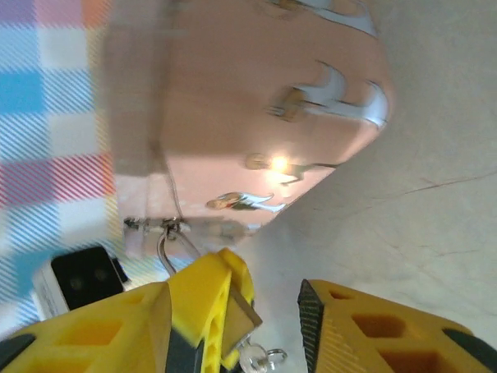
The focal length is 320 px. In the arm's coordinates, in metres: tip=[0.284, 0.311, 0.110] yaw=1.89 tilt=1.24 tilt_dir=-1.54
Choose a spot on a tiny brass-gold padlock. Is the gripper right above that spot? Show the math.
Tiny brass-gold padlock: pixel (243, 309)
Where the gripper would land: (469, 249)
Error right in the picture ≈ -0.052 m
Error up in the picture ≈ -0.040 m
Picture right, in the arm's axes = (cos(yaw), sin(yaw)) = (cos(1.89), sin(1.89)) = (-0.314, 0.949)
Picture up, in the arm's axes = (-sin(yaw), cos(yaw)) = (-0.949, -0.314)
Move = error right × picture right + error up × picture up = -0.052 × (-0.314, 0.949) + (-0.040) × (-0.949, -0.314) = (0.054, -0.037) m
Goal = tip + move = (0.284, 0.311) + (0.054, -0.037) = (0.338, 0.274) m
Length of the move = √(0.054² + (-0.037)²) = 0.065 m
Lined up (within 0.02 m)? 0.065 ≥ 0.02, so no
